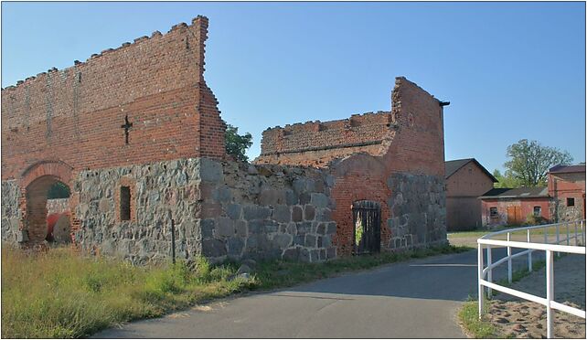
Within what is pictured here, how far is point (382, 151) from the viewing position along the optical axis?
1828 cm

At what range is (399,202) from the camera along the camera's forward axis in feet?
60.8

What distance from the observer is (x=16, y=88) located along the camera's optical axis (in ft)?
60.4

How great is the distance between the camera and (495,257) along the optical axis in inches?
669

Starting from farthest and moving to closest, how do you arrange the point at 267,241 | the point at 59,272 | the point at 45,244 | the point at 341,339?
the point at 45,244
the point at 267,241
the point at 59,272
the point at 341,339

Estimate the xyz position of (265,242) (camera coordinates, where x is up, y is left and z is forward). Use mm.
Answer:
(-1935, 742, 13312)

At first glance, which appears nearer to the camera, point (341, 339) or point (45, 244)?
point (341, 339)

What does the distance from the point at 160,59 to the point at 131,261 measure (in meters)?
5.53

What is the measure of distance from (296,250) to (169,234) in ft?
11.7

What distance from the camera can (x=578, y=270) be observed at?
1318 centimetres

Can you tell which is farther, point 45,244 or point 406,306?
point 45,244

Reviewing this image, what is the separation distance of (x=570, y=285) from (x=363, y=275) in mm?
4785

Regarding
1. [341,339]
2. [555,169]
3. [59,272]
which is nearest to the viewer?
[341,339]

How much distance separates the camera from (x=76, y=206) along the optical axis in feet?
51.0

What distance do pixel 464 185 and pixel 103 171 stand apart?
41.4m

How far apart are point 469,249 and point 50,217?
17.6 m

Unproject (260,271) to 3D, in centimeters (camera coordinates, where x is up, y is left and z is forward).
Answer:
(-243, 80, 1195)

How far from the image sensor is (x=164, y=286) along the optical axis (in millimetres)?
9984

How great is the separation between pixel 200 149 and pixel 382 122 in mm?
11209

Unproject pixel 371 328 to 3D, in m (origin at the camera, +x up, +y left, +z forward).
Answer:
(-2.32, -1.14, 7.32)

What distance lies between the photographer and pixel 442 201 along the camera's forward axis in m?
21.8

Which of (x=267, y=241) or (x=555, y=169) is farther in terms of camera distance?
(x=555, y=169)

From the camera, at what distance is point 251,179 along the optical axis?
1320 centimetres
